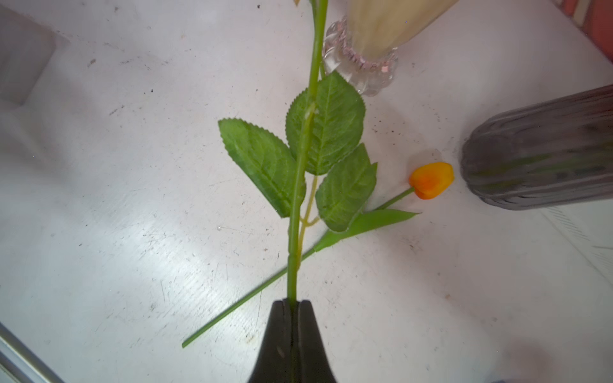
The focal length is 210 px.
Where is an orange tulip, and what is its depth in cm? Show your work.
Position in the image: (433, 177)
Endpoints: (425, 165), (441, 192)
Span in the image = sqrt((441 - 425)^2 + (192 - 165)^2) = 31 px
True span: about 3.3 cm
Distance = focal length * true span / span in the image = 210 * 3.3 / 31 = 22.4 cm
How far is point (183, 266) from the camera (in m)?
0.231
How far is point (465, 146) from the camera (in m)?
0.258
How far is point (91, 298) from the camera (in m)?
0.222
